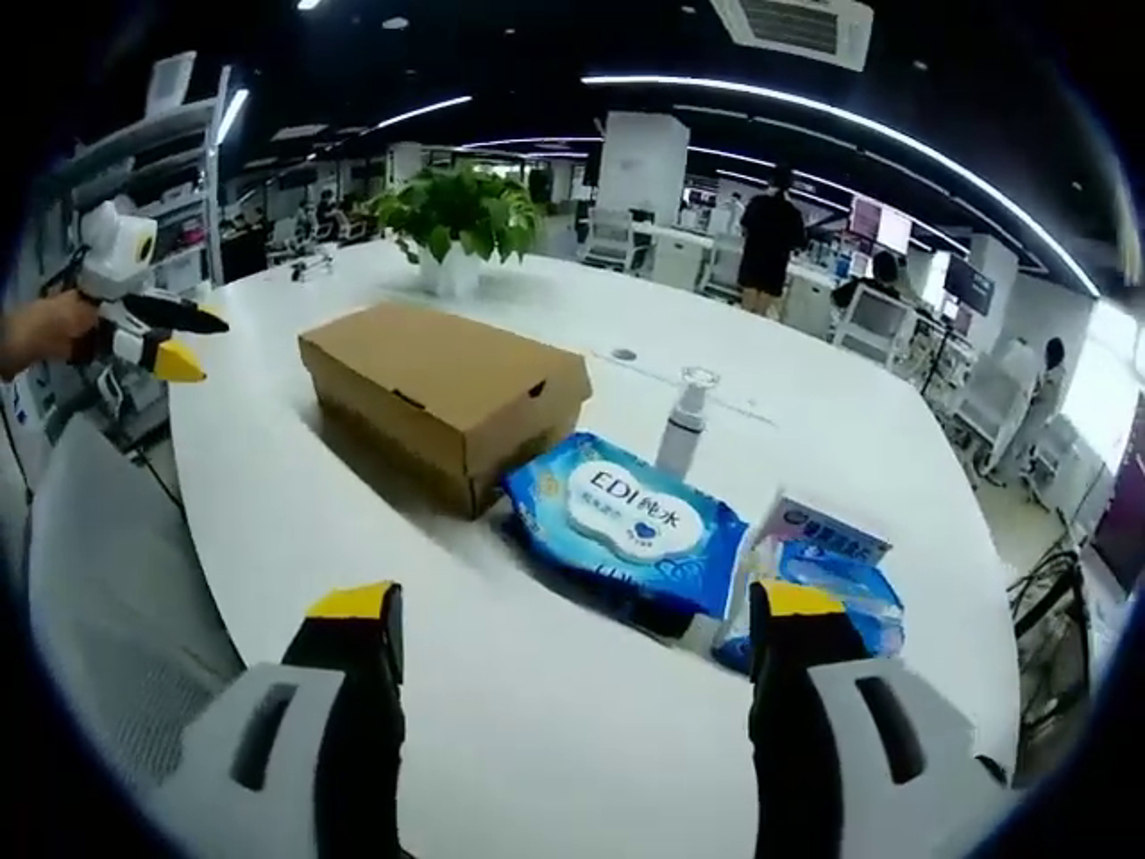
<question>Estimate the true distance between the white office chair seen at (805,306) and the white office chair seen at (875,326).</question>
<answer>roughly 0.70 m</answer>
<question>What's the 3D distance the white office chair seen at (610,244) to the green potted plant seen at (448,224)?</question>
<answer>roughly 2.91 m</answer>
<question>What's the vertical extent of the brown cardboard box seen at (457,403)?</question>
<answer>roughly 0.09 m</answer>
